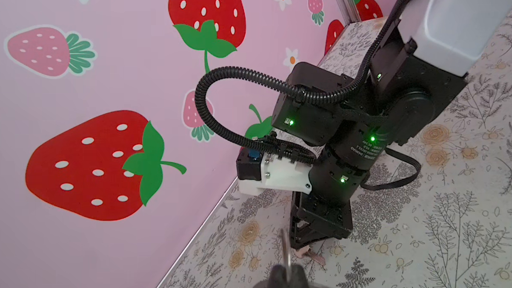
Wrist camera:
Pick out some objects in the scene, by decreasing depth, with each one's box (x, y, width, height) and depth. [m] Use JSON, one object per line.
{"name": "small pink object", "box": [183, 91, 31, 51], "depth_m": 0.574}
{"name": "small pink object", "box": [5, 26, 91, 52], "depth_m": 0.408}

